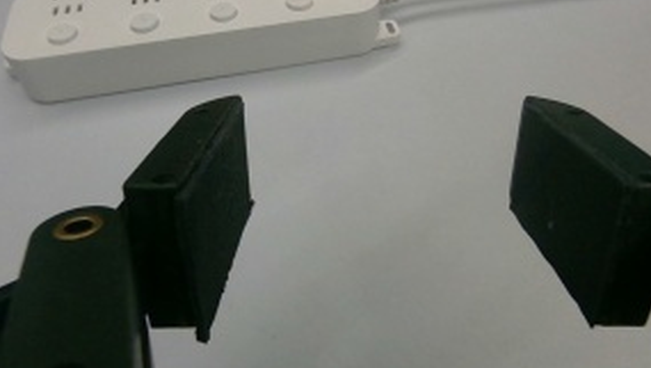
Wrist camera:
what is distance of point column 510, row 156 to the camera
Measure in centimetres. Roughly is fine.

25 centimetres.

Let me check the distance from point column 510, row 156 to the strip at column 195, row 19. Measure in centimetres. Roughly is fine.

18 centimetres.

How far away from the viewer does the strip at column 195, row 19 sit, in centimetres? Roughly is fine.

27 centimetres.

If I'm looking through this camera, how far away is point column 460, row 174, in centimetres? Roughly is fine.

24 centimetres.

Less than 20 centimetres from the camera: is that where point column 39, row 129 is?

No.

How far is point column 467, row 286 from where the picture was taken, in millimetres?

207 millimetres.

